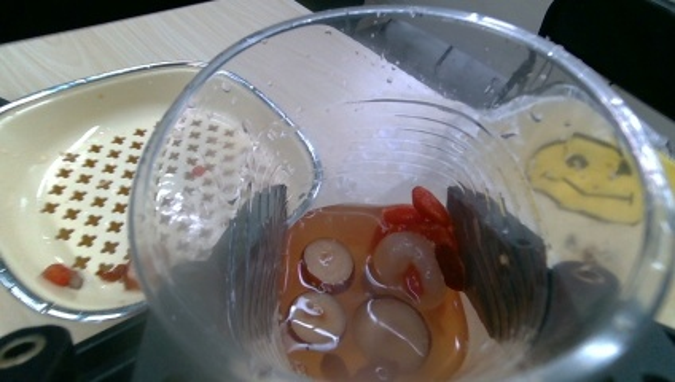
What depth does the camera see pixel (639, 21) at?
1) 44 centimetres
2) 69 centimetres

2) 69 centimetres

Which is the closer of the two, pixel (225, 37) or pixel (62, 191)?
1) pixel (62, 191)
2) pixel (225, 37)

1) pixel (62, 191)

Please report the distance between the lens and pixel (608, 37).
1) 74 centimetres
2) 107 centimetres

1) 74 centimetres

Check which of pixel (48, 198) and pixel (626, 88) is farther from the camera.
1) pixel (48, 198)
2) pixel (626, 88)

2) pixel (626, 88)

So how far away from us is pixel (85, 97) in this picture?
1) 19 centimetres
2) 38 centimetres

1) 19 centimetres

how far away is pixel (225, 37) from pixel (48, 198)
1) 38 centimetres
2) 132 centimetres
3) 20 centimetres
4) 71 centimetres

1) 38 centimetres

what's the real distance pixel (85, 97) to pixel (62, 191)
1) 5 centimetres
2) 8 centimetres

1) 5 centimetres

